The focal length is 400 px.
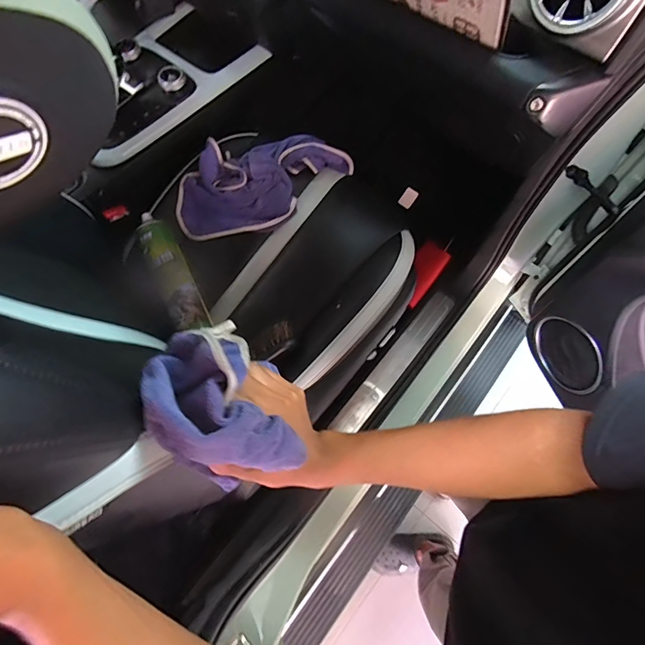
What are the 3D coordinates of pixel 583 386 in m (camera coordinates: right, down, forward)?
(0.517, 0.127, 0.791)

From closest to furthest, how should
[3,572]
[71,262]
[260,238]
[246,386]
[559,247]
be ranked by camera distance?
[3,572] < [246,386] < [71,262] < [260,238] < [559,247]

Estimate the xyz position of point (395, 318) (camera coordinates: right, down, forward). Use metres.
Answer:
(0.148, -0.009, 0.813)

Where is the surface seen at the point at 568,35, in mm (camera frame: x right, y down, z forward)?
(277, -323, 450)

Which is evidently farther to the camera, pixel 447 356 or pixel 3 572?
pixel 447 356

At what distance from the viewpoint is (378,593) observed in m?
1.27

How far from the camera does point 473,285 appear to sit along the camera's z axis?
967 mm

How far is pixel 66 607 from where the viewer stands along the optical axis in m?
0.19

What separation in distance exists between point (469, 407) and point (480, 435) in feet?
3.07

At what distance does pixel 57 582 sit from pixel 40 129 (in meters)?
0.22

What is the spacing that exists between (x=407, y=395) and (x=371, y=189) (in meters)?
0.60

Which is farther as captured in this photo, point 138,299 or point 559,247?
point 559,247

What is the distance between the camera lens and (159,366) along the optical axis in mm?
317

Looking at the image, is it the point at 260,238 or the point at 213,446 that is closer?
the point at 213,446

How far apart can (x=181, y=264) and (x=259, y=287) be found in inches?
5.74

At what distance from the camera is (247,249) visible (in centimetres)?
79.0

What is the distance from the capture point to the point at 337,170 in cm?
78.0

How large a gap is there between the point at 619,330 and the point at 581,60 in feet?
1.48

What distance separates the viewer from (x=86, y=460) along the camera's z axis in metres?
0.25

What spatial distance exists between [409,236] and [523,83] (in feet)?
1.01

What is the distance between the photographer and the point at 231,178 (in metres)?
0.76

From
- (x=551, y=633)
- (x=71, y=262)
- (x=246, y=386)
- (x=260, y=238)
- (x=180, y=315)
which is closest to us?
(x=551, y=633)

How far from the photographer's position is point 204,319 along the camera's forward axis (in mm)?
713
